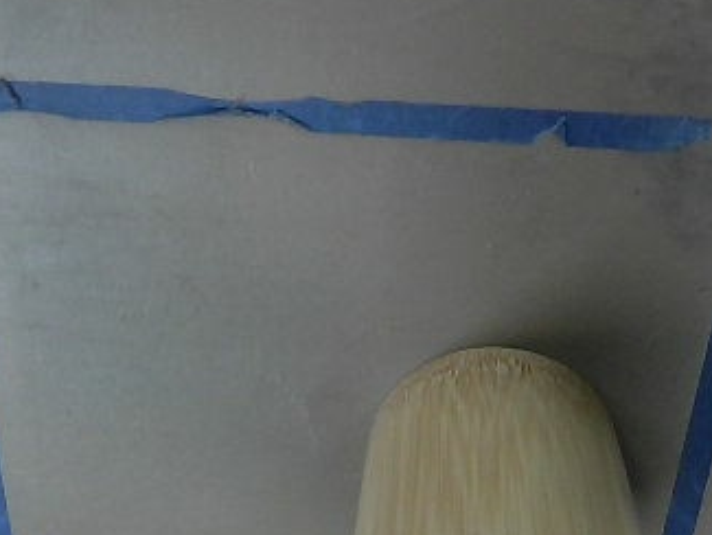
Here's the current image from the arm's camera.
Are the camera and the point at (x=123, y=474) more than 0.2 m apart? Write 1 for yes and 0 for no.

1

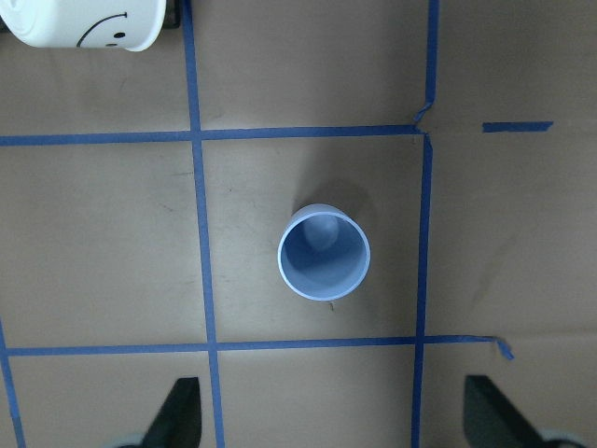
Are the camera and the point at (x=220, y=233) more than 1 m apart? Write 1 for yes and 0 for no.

0

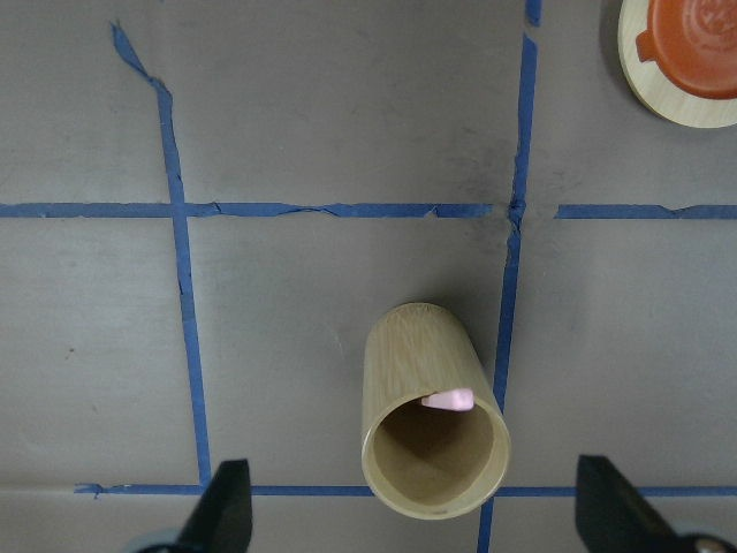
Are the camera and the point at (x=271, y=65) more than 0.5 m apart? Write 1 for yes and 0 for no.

0

